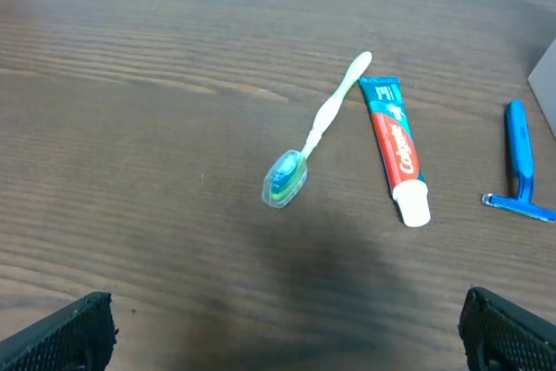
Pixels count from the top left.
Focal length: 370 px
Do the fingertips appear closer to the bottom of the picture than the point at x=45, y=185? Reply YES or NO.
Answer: YES
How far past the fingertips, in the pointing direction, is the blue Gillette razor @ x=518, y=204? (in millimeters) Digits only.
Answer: 134
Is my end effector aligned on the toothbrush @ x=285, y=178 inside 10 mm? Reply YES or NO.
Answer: NO
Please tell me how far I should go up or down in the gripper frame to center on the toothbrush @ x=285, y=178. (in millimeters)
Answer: down 29
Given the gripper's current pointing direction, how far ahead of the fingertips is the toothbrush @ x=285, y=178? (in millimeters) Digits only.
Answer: 140
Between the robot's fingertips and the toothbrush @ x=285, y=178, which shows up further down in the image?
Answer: the robot's fingertips
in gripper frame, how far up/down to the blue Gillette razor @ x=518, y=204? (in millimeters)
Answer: down 45
